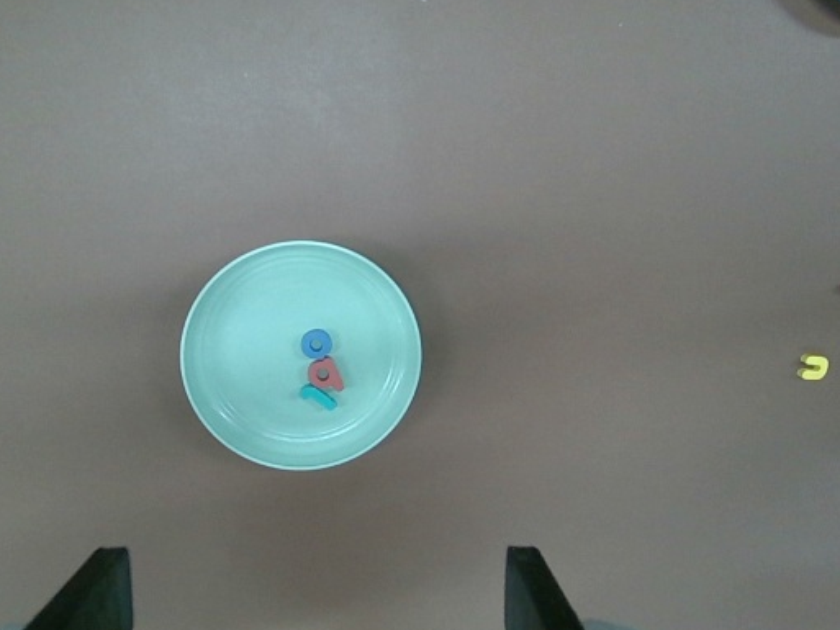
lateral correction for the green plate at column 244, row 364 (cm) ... 9 to the left
